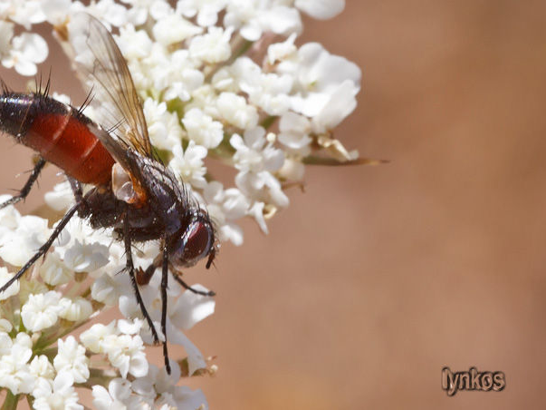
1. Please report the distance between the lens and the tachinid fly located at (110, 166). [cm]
4.2
